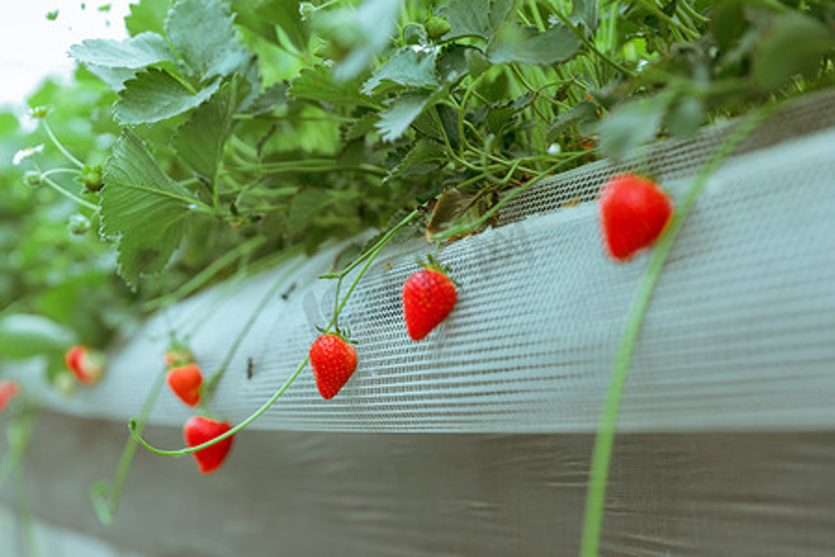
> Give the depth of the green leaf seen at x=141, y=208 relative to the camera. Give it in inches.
27.2 inches
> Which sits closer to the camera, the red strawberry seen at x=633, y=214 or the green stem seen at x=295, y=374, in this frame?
the red strawberry
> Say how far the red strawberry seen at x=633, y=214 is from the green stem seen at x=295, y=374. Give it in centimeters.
21.2 centimeters
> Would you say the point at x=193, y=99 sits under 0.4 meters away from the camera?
no
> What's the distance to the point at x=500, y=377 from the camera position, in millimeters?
548 millimeters
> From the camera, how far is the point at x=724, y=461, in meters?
0.599 meters
